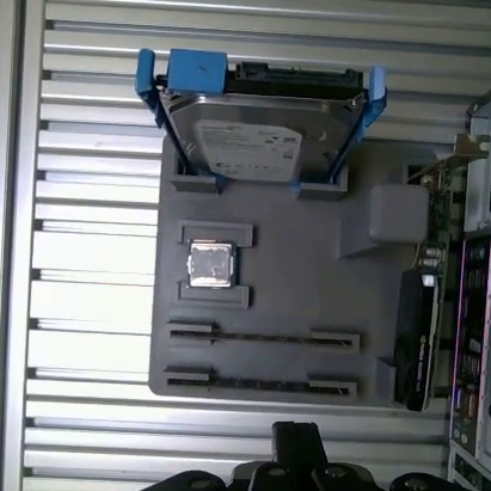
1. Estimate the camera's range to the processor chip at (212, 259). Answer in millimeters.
Somewhere near 356 millimeters.
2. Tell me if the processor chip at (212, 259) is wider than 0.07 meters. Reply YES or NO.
NO.
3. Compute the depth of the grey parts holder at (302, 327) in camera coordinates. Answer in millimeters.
Close to 369 millimeters.
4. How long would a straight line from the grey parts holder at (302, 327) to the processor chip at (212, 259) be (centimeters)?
Looks like 8.8 centimeters.
